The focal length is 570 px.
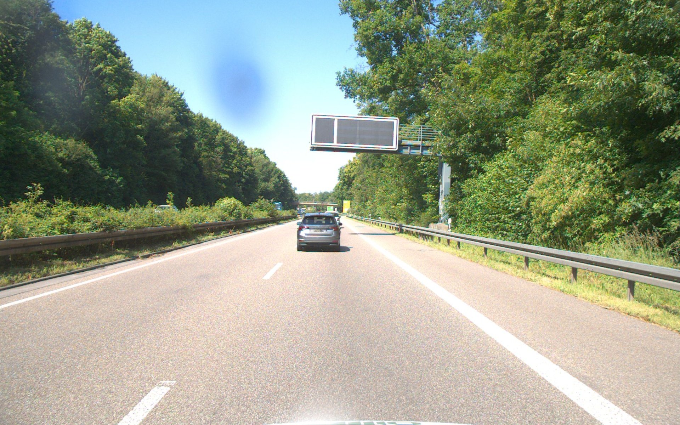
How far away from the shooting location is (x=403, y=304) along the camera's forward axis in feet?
31.2

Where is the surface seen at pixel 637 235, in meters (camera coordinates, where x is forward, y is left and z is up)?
(14.79, -7.55, -0.65)

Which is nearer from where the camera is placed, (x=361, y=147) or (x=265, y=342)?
(x=265, y=342)

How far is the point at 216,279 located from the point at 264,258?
5.86 meters

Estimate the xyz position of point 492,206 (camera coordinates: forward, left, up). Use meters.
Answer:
(22.71, -5.85, 0.10)

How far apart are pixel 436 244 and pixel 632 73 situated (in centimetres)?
1421

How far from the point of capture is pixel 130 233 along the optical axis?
1904cm

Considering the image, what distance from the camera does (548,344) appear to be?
6709mm

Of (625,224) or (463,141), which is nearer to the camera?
(625,224)

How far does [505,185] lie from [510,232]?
2.48 metres

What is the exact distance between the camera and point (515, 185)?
798 inches

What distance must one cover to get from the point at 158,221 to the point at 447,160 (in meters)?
16.3

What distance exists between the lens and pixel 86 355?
236 inches

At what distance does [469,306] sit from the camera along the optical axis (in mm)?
9384

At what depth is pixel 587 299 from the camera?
1026 cm

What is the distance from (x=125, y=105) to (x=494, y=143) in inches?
1724

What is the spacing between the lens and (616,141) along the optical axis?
15.4 metres

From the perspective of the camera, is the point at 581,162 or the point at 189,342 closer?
the point at 189,342

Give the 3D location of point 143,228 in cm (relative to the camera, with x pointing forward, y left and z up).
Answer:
(2022, 712, -66)

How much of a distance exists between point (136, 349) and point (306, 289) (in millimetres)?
5091

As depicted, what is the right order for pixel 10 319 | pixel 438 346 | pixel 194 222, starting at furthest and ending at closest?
pixel 194 222 → pixel 10 319 → pixel 438 346

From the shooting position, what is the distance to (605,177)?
16262mm

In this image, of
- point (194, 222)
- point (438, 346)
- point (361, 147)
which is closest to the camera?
point (438, 346)
